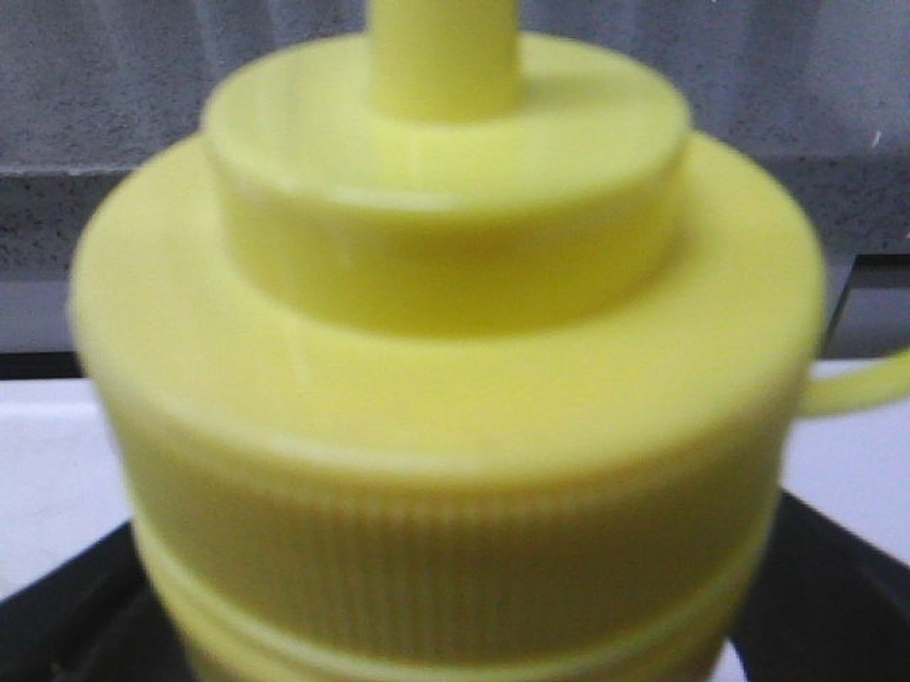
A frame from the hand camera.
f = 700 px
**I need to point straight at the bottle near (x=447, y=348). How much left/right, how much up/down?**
0.3 centimeters left and 4.9 centimeters up

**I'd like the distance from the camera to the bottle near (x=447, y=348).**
~5.6 centimeters

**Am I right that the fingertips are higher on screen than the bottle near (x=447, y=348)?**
no

